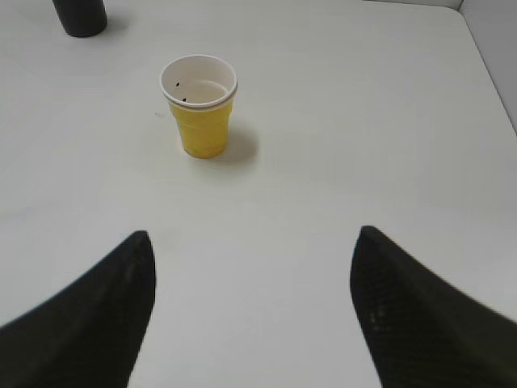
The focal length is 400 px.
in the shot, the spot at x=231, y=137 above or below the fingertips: above
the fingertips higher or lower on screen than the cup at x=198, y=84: lower
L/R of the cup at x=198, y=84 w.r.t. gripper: left
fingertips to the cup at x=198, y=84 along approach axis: 30 cm
